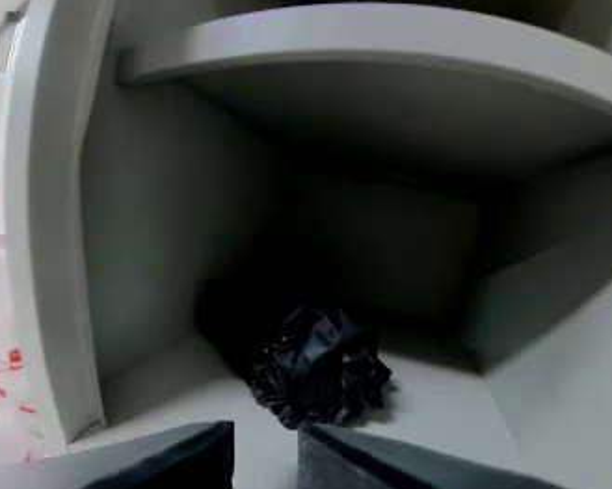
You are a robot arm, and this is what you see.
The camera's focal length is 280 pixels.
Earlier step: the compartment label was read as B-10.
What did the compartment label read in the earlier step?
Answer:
It read B-10.
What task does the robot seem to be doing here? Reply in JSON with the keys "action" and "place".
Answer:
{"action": "picking up or putting down an item", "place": "cabinet compartment"}
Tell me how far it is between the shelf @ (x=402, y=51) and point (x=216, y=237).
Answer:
approximately 0.217 m
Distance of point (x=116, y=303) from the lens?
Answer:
approximately 0.149 m
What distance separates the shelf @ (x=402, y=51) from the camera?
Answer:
approximately 0.095 m
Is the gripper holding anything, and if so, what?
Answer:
The gripper doesn't appear to be holding anything.
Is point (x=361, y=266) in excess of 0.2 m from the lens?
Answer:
yep
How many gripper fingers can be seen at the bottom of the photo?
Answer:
Two gripper fingers can be seen.
